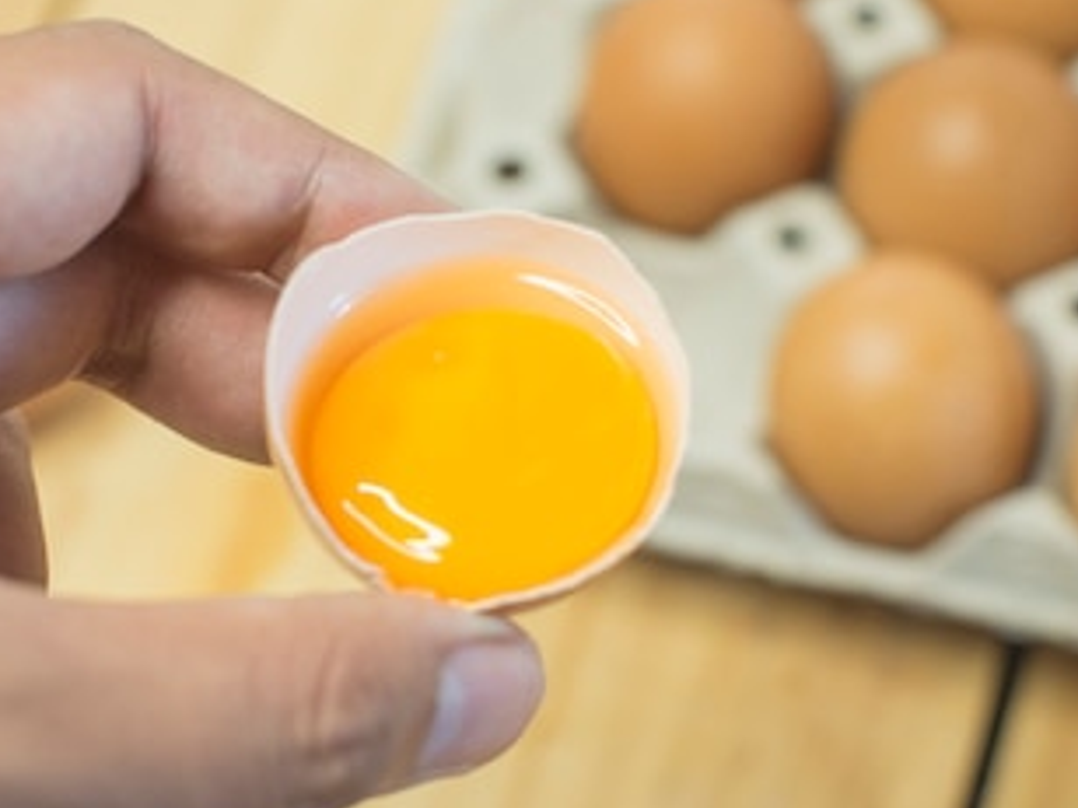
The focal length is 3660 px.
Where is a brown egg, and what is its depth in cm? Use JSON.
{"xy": [901, 400], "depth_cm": 50.5}
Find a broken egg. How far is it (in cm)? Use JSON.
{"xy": [477, 404], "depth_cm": 41.7}
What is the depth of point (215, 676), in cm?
35.6
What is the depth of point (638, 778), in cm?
52.1
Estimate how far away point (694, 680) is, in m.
0.528
